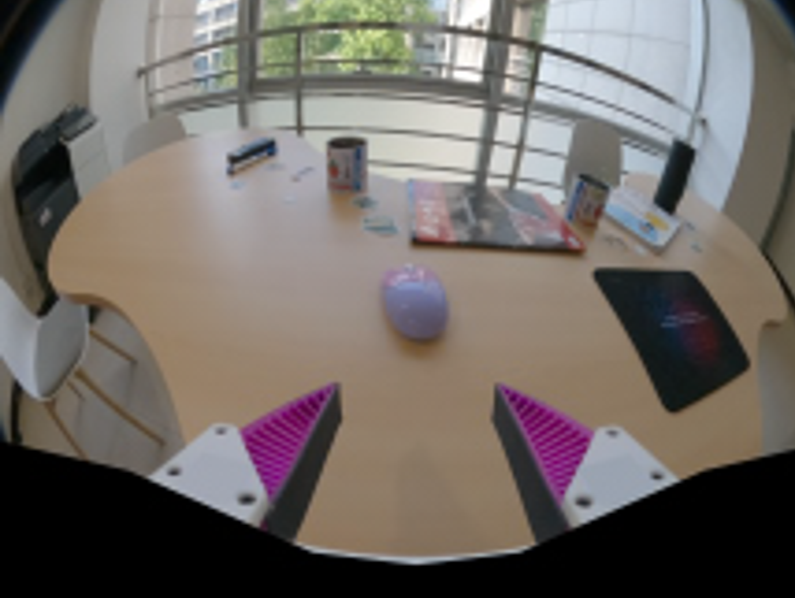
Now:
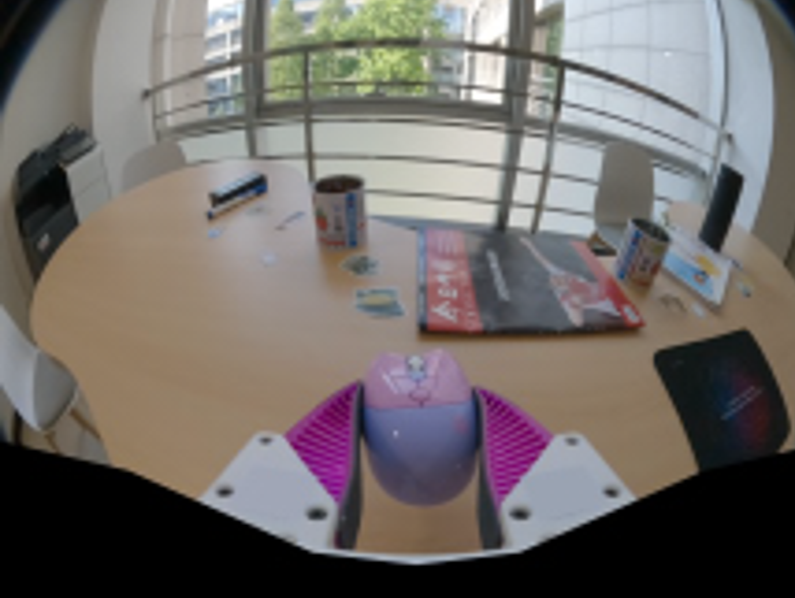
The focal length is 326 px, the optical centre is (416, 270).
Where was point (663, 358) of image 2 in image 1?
[602, 275]
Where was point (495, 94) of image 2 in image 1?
[475, 74]
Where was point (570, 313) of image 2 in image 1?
[523, 237]
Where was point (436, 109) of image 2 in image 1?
[418, 86]
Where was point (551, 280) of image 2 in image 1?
[510, 216]
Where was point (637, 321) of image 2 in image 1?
[579, 247]
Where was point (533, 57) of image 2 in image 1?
[512, 42]
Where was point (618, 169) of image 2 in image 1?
[585, 143]
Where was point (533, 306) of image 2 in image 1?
[495, 231]
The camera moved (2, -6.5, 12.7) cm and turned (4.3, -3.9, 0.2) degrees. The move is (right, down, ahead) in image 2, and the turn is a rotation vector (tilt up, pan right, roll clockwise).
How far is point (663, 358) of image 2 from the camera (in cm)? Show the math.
In image 1: (602, 275)
Lens distortion: too large to triangulate
Depth by eye: about 28.0 cm
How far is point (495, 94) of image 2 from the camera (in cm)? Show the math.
In image 1: (475, 74)
Lens distortion: too large to triangulate
Depth by eye: about 150.0 cm
